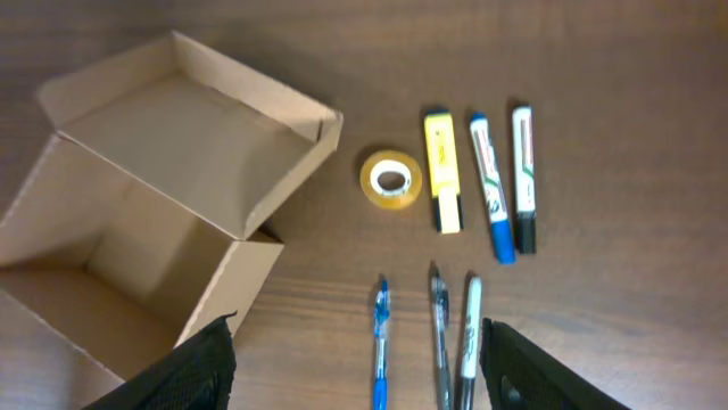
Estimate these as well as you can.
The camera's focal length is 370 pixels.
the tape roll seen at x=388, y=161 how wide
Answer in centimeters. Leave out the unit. 5.6
